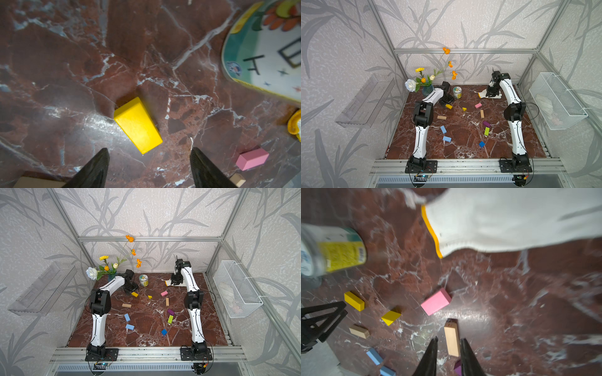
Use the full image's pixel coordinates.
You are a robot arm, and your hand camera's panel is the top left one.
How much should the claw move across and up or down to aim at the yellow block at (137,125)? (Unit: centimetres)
Roughly 1.3 centimetres left and 1.3 centimetres up.

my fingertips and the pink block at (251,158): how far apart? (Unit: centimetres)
Close to 24.4 centimetres.

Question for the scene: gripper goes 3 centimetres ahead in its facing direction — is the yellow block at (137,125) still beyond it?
No

